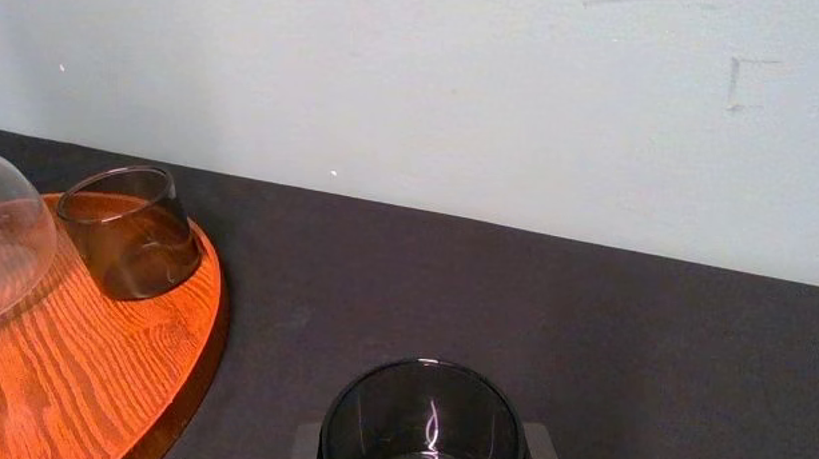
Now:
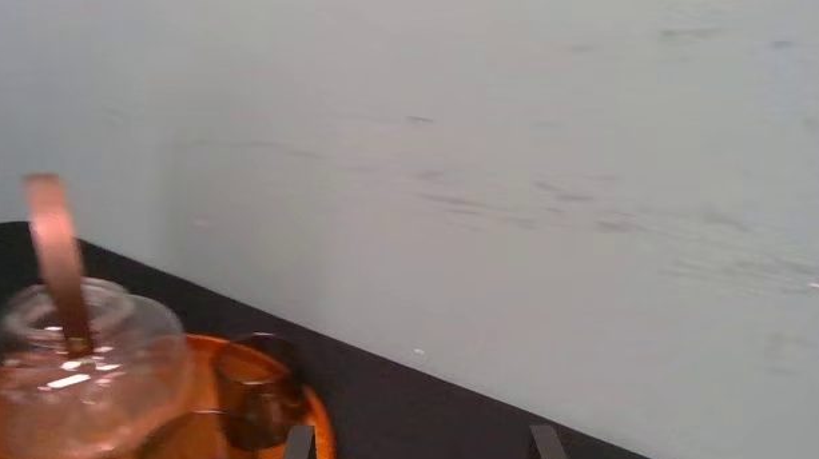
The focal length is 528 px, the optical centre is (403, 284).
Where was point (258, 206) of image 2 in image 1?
[109, 27]
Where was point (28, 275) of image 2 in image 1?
out of view
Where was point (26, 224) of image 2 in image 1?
out of view
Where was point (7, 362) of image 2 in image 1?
out of view
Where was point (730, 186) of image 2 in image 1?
out of view
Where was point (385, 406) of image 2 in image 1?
[291, 236]
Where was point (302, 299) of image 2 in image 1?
[192, 138]
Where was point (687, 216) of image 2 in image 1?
out of view
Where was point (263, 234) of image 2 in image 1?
[127, 64]
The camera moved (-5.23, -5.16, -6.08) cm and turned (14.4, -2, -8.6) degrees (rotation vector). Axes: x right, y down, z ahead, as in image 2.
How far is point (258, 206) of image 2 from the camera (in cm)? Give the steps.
In image 1: (109, 27)
Lens distortion: small
Corrected for the turn = (109, 27) rotated by (-14.4, 2, 8.6) degrees = (185, 144)
Parallax in x = 185 - 258 = -73 px
Pixels from centre = 185 - 403 = -218 px
Depth = (focal length * move right - pixels from centre * move ahead) / parallax = (528 * (-5.23) - (-218) * (-6.08)) / (-73) = (-2761.44 - 1325.44) / (-73) = -4086.88 / (-73) = 56.0 cm
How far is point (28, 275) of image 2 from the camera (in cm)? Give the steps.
In image 1: out of view, so can't triangulate
Depth by eye ≈ 64.3 cm
